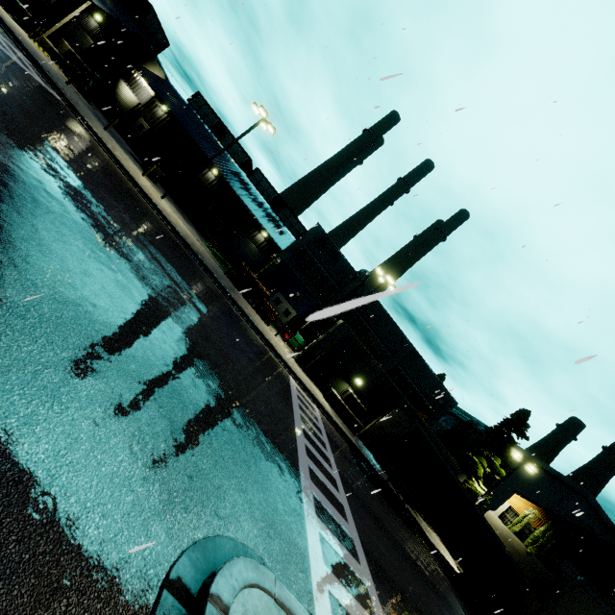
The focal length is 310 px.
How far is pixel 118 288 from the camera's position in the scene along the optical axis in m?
6.99

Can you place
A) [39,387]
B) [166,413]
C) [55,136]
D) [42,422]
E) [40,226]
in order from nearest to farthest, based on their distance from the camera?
[42,422] → [39,387] → [166,413] → [40,226] → [55,136]

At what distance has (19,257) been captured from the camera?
479 centimetres

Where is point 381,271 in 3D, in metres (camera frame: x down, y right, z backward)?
(-2.83, 5.78, -24.19)

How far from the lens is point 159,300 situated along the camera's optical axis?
8742 millimetres

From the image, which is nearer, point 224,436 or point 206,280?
point 224,436

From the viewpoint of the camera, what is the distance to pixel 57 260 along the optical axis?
221 inches

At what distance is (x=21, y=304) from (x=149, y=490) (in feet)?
9.88

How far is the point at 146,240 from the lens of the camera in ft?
39.4

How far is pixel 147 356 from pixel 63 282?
1900 millimetres

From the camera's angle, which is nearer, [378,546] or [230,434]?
[230,434]

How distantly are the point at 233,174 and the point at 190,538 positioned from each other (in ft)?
121

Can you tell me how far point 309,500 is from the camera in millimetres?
8023

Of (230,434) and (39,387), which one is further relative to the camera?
(230,434)

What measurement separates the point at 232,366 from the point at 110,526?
7140mm

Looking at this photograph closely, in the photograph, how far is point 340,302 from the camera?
32.5 m

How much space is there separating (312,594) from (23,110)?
15437 millimetres

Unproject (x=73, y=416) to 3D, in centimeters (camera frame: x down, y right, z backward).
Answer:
(129, -276, -362)

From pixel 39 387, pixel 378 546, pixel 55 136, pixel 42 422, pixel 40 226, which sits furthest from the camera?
pixel 55 136

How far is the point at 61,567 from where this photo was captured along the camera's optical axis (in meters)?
2.53

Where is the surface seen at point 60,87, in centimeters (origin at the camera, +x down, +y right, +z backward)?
(-1274, -1436, -1784)

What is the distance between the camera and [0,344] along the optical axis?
3457 millimetres

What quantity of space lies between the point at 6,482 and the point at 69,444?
74cm
